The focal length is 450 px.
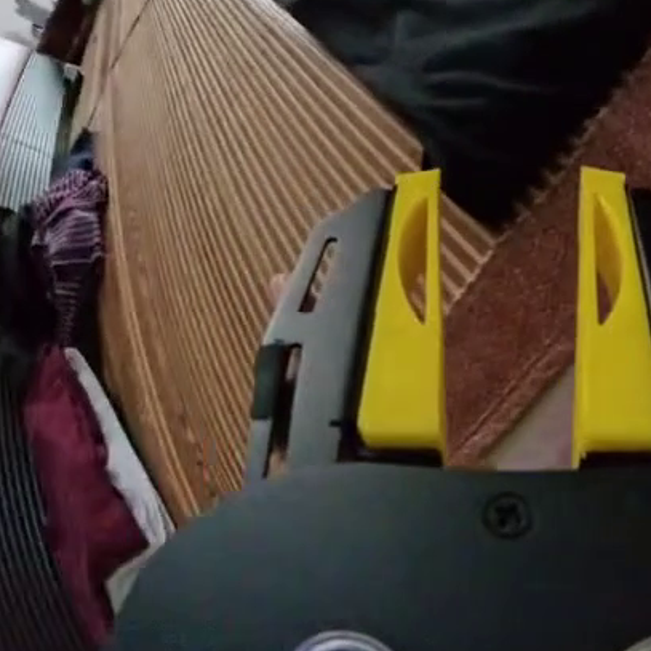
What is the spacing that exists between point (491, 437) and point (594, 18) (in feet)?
1.007

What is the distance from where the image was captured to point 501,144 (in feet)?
0.921

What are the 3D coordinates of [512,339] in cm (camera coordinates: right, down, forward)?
(12.3, 1.4, 29.2)

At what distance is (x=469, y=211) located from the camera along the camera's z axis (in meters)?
0.308

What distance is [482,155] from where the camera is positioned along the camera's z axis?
0.290 metres

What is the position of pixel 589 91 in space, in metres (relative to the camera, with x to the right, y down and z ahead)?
(0.175, -0.156, 0.239)

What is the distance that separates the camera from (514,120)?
0.270 meters

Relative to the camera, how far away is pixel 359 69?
0.392m

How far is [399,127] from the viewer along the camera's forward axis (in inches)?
14.64

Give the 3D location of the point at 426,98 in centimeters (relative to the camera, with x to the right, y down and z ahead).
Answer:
(7.2, -17.8, 32.1)

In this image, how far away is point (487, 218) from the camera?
0.984ft

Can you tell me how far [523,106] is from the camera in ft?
0.863

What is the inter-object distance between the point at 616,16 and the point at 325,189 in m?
0.313

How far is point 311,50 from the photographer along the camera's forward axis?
0.489m
